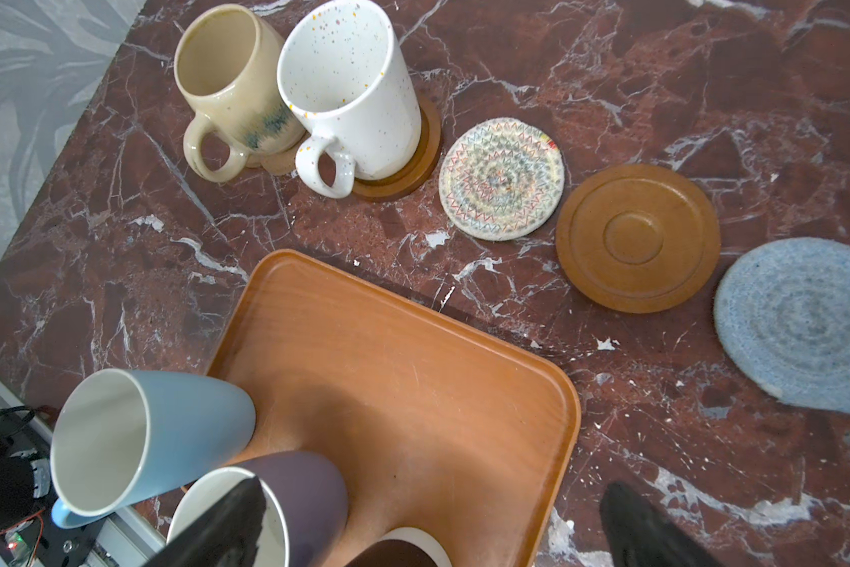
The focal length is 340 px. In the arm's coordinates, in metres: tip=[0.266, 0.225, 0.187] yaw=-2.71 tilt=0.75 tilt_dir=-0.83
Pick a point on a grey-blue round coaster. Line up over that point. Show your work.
Grey-blue round coaster: at (814, 326)
Where the gripper would land: (485, 427)
Gap right in the image ≈ 0.214 m
Gap up in the image ≈ 0.062 m
Image right, in the arm's axes = (cos(yaw), sin(yaw)) = (cos(-2.71), sin(-2.71)) = (-0.908, -0.418)
Image up, in the arm's axes = (-sin(yaw), cos(yaw)) = (0.418, -0.908)
Move = gap right × image right + gap up × image up = 0.214 × (-0.908, -0.418) + 0.062 × (0.418, -0.908) = (-0.168, -0.146) m
Goal = tip + move = (0.266, 0.225) + (-0.168, -0.146) = (0.098, 0.079) m
Length of the move = √((-0.168)² + (-0.146)²) = 0.223 m
Lined up to begin with (within 0.02 m)? 0.223 ≥ 0.02, so no
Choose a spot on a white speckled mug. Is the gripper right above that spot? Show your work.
White speckled mug: at (348, 84)
Where the gripper would land: (485, 427)
Gap right in the image ≈ -0.104 m
Gap up in the image ≈ 0.274 m
Image right, in the arm's axes = (cos(yaw), sin(yaw)) = (cos(-2.71), sin(-2.71)) = (-0.908, -0.418)
Image up, in the arm's axes = (-sin(yaw), cos(yaw)) = (0.418, -0.908)
Move = gap right × image right + gap up × image up = -0.104 × (-0.908, -0.418) + 0.274 × (0.418, -0.908) = (0.209, -0.205) m
Goal = tip + move = (0.266, 0.225) + (0.209, -0.205) = (0.475, 0.020) m
Length of the move = √(0.209² + (-0.205)²) = 0.293 m
Lined up (within 0.02 m)? 0.293 ≥ 0.02, so no
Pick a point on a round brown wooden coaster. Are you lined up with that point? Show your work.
Round brown wooden coaster: at (416, 164)
Where the gripper would land: (485, 427)
Gap right in the image ≈ -0.051 m
Gap up in the image ≈ 0.213 m
Image right, in the arm's axes = (cos(yaw), sin(yaw)) = (cos(-2.71), sin(-2.71)) = (-0.908, -0.418)
Image up, in the arm's axes = (-sin(yaw), cos(yaw)) = (0.418, -0.908)
Move = gap right × image right + gap up × image up = -0.051 × (-0.908, -0.418) + 0.213 × (0.418, -0.908) = (0.135, -0.172) m
Goal = tip + move = (0.266, 0.225) + (0.135, -0.172) = (0.401, 0.053) m
Length of the move = √(0.135² + (-0.172)²) = 0.219 m
Lined up (within 0.02 m)? 0.219 ≥ 0.02, so no
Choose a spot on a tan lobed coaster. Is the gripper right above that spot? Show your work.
Tan lobed coaster: at (277, 161)
Where the gripper would land: (485, 427)
Gap right in the image ≈ -0.202 m
Gap up in the image ≈ 0.243 m
Image right, in the arm's axes = (cos(yaw), sin(yaw)) = (cos(-2.71), sin(-2.71)) = (-0.908, -0.418)
Image up, in the arm's axes = (-sin(yaw), cos(yaw)) = (0.418, -0.908)
Move = gap right × image right + gap up × image up = -0.202 × (-0.908, -0.418) + 0.243 × (0.418, -0.908) = (0.285, -0.136) m
Goal = tip + move = (0.266, 0.225) + (0.285, -0.136) = (0.551, 0.089) m
Length of the move = √(0.285² + (-0.136)²) = 0.316 m
Lined up (within 0.02 m)? 0.316 ≥ 0.02, so no
